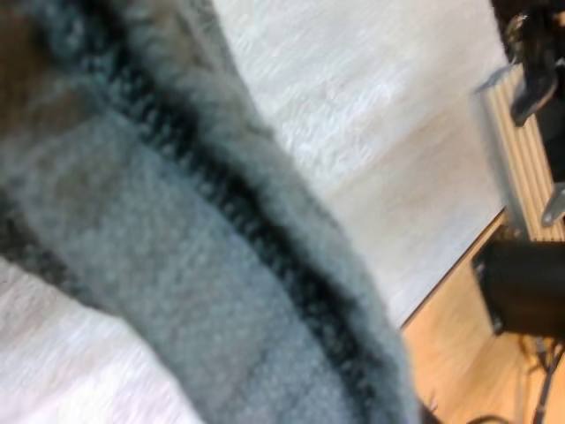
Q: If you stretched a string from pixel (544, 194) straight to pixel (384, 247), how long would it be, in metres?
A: Best guess: 0.252 metres.
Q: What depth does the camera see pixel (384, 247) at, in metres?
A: It's 0.425 metres away.
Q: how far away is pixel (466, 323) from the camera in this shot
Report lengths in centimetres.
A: Roughly 50.4 centimetres.
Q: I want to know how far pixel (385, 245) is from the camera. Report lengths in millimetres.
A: I'd say 425 millimetres.
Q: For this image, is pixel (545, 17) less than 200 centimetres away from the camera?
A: Yep.
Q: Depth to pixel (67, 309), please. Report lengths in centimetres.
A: About 25.9 centimetres.
